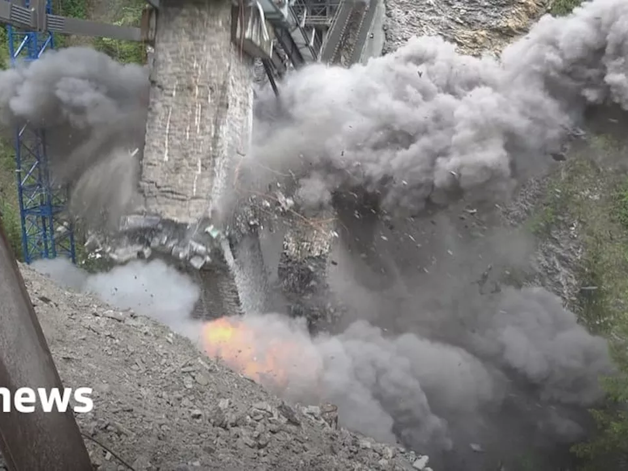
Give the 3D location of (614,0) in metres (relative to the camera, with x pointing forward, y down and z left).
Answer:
(10.45, -3.89, -4.96)

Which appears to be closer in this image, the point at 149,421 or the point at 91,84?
the point at 149,421

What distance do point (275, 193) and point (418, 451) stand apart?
4.85 meters

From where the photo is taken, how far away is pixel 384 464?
5.47m

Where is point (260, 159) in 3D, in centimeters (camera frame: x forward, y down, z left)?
(1059, -129, 93)

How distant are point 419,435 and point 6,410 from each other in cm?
826

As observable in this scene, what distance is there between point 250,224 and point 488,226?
6813 millimetres

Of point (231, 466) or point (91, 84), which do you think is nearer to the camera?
point (231, 466)

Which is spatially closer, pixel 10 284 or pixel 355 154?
pixel 10 284

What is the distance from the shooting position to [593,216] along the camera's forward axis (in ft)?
49.8

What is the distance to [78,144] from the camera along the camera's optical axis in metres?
12.7

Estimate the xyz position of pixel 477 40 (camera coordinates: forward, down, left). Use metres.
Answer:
(16.20, -5.05, -4.21)

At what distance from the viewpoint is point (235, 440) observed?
4.59m

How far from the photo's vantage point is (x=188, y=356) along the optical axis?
6.23 m

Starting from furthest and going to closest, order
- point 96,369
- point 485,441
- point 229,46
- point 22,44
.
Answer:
point 22,44
point 485,441
point 229,46
point 96,369

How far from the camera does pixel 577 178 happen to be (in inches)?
605

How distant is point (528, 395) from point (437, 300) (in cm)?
296

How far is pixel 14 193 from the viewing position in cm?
1745

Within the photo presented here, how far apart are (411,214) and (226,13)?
521 centimetres

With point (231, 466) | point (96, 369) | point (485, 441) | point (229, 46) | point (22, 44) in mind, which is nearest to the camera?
point (231, 466)

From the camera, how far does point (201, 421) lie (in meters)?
4.76

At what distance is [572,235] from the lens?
50.1ft

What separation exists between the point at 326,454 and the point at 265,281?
6394 mm
